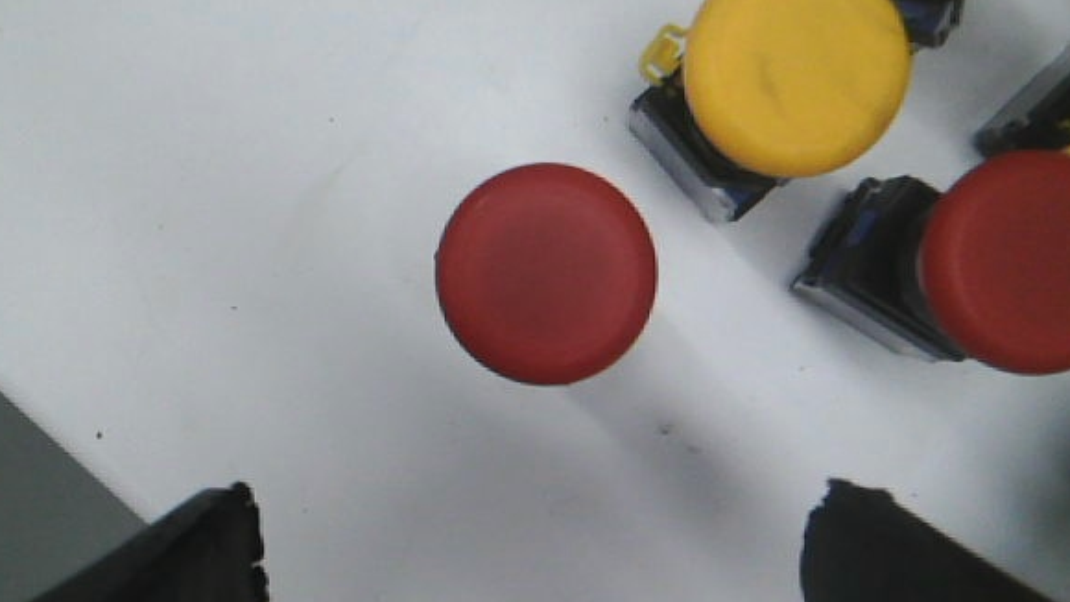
Input: In the wrist camera's frame, what's the left/right, up/down and forward/back translation from the yellow button at x=799, y=56 to the red button at x=545, y=259?
Output: 4.3 centimetres left, then 3.4 centimetres down, then 0.0 centimetres forward
Input: Would the robot find the red button at x=545, y=259 too wide for its fingers, which open to 2 centimetres?
Output: yes
